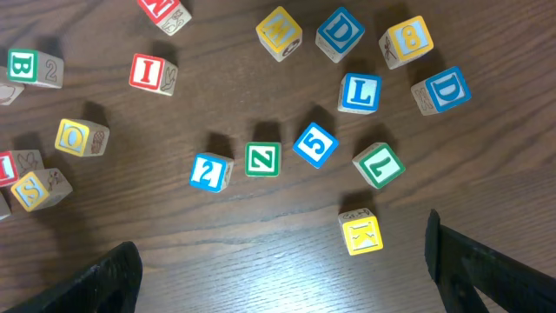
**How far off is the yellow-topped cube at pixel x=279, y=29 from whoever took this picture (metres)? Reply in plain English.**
Estimated at 0.245 meters.

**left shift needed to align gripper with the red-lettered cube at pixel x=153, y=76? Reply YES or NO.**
YES.

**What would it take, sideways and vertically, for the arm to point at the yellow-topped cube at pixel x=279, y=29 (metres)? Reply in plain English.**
0.002 meters right and 0.069 meters up, then it's aligned.

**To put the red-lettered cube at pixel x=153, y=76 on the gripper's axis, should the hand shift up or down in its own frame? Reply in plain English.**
To aim directly at the red-lettered cube at pixel x=153, y=76, the end effector must shift, in its own frame, up.

